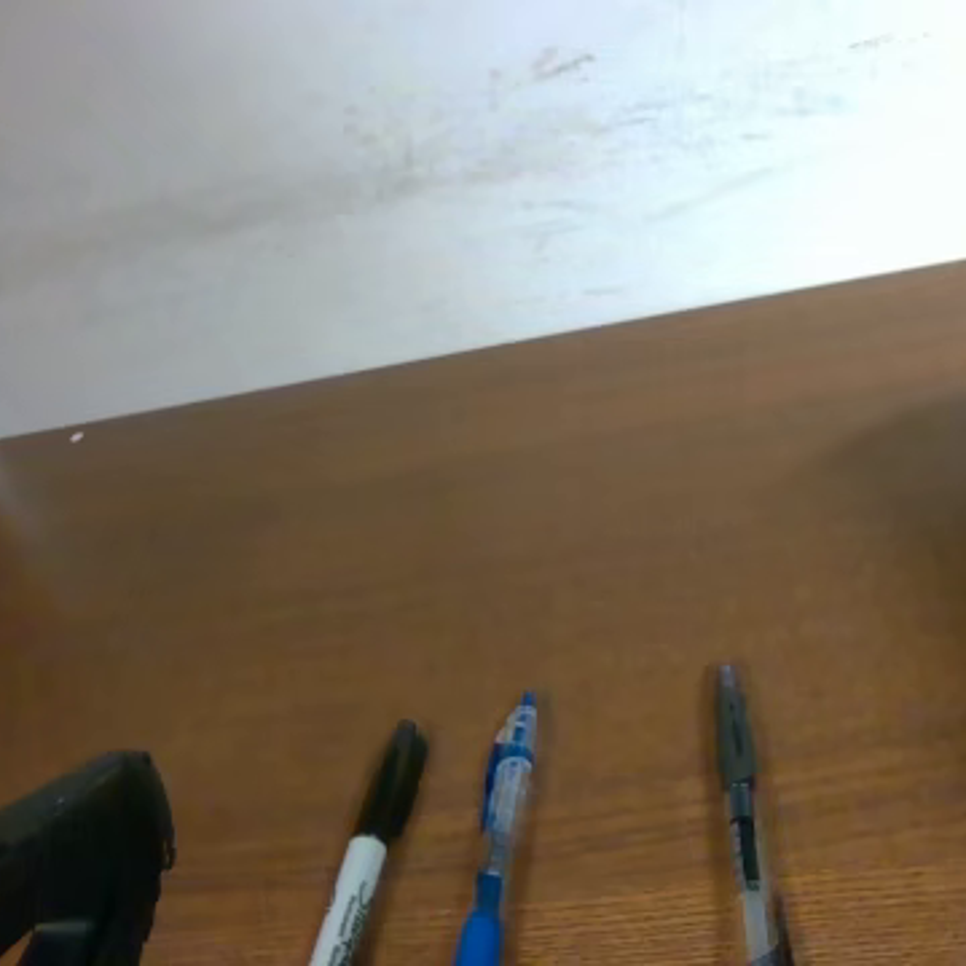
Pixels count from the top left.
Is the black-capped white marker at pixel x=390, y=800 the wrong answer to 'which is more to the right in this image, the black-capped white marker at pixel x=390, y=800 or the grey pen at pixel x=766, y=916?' yes
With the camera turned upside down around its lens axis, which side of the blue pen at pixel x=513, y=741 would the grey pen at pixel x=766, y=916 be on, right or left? left
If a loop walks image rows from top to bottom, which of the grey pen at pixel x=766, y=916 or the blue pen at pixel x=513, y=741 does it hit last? the grey pen
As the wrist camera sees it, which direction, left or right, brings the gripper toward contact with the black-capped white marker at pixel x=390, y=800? left
